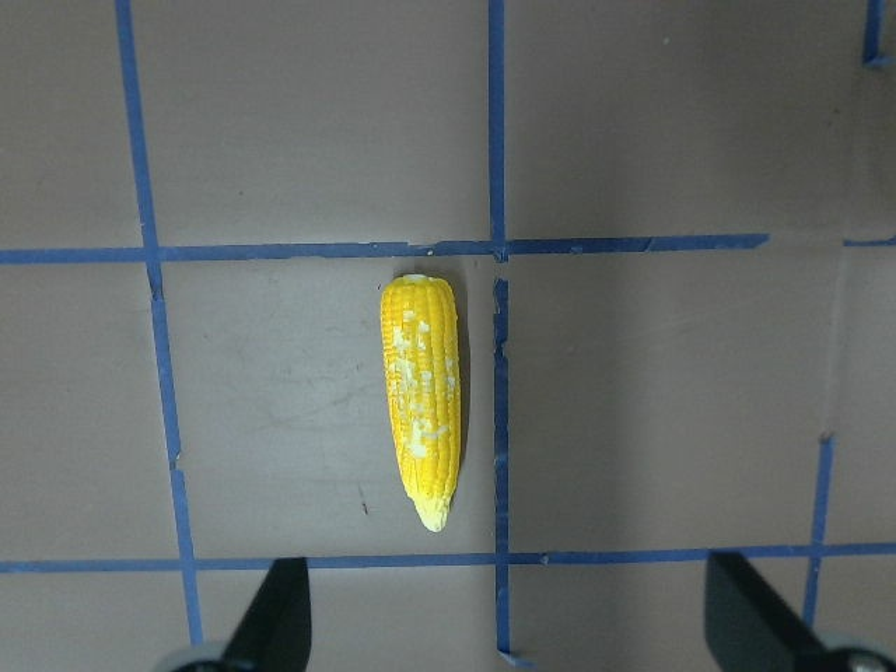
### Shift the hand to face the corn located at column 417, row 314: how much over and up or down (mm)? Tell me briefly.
Roughly 34 millimetres to the left and 46 millimetres up.

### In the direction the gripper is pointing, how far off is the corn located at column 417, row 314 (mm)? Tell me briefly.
253 millimetres.

